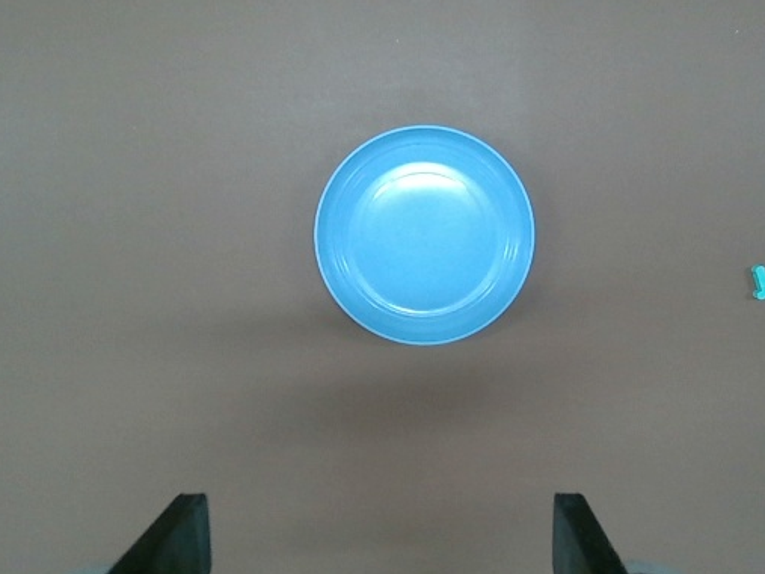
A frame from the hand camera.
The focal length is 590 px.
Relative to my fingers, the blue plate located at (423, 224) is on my right.
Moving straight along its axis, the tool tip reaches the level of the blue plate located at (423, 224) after 38.4 cm.
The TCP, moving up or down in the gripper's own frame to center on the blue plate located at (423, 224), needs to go 8.4 cm up.
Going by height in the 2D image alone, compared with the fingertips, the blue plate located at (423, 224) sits higher.
